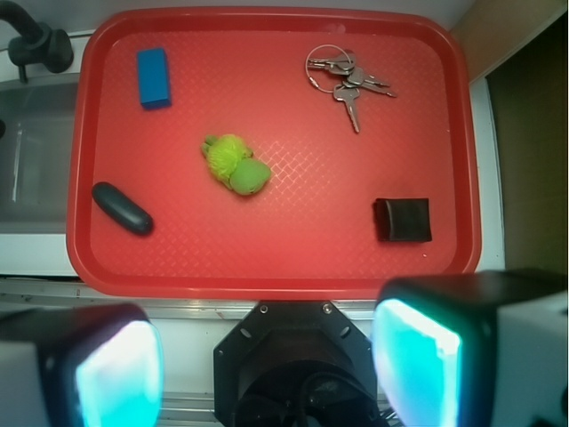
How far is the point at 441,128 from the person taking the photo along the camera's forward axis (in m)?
0.296

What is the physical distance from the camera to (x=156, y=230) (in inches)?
11.05

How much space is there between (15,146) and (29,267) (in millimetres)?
133

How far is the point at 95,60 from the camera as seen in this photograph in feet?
0.955

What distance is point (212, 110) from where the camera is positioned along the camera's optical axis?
29.3 cm

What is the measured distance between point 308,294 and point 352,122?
173 millimetres

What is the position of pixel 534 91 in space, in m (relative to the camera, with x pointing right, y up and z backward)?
(0.245, 0.117, -0.243)

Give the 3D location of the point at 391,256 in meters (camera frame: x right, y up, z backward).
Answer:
(0.118, -0.038, -0.282)

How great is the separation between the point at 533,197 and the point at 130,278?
38.9 centimetres

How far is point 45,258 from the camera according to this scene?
28.3 cm

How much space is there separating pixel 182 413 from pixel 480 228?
0.337m

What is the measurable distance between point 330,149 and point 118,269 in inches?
9.31

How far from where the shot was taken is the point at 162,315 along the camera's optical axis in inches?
10.85

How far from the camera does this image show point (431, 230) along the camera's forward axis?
0.285 metres

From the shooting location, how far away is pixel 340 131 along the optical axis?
29.3cm

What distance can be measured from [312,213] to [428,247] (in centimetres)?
11.9

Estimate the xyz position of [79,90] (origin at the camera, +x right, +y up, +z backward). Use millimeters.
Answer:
(-195, 130, -285)

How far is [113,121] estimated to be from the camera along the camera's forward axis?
0.292 metres
